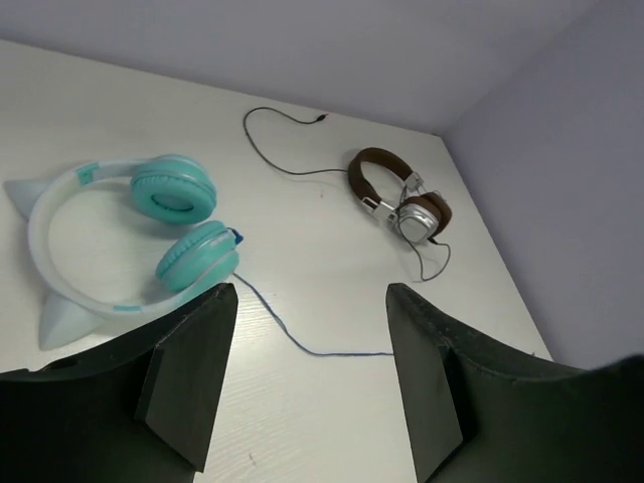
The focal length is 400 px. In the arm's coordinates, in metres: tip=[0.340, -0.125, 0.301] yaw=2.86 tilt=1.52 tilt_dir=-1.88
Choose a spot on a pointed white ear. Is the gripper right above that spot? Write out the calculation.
Pointed white ear: pixel (65, 322)
Going straight down, the gripper lands at: (144, 425)
Gap right in the picture: about -0.088 m
Gap up in the picture: about 0.075 m
Picture right, in the arm's axes = (cos(yaw), sin(yaw)) = (cos(2.86), sin(2.86)) = (-0.961, 0.278)
Picture up, in the arm's axes = (-sin(yaw), cos(yaw)) = (-0.278, -0.961)
Move = gap right * picture right + gap up * picture up = -0.088 * (-0.961, 0.278) + 0.075 * (-0.278, -0.961) = (0.064, -0.097) m
New position = tip + move = (0.340, -0.125) + (0.064, -0.097) = (0.404, -0.222) m
Length of the move = sqrt(0.064^2 + (-0.097)^2) = 0.116 m
Lined up (within 0.02 m)? 0.116 >= 0.02, so no
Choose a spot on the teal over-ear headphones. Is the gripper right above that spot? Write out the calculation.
Teal over-ear headphones: pixel (173, 188)
Going straight down, the gripper lands at: (144, 425)
Gap right in the picture: about -0.040 m (as if seen from straight overhead; perspective puts the point's pixel right of the landing spot)
Gap up in the picture: about 0.206 m
Picture right, in the arm's axes = (cos(yaw), sin(yaw)) = (cos(2.86), sin(2.86)) = (-0.961, 0.278)
Picture up, in the arm's axes = (-sin(yaw), cos(yaw)) = (-0.278, -0.961)
Move = gap right * picture right + gap up * picture up = -0.040 * (-0.961, 0.278) + 0.206 * (-0.278, -0.961) = (-0.019, -0.209) m
New position = tip + move = (0.340, -0.125) + (-0.019, -0.209) = (0.321, -0.334) m
Length of the move = sqrt((-0.019)^2 + (-0.209)^2) = 0.210 m
Lined up (within 0.02 m)? 0.210 >= 0.02, so no
